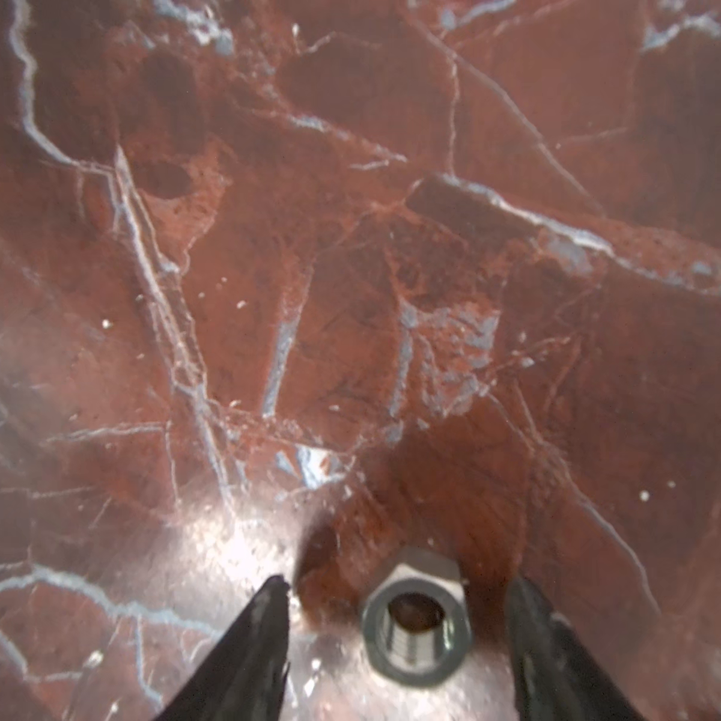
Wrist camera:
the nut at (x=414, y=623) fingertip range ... 0.4 in.
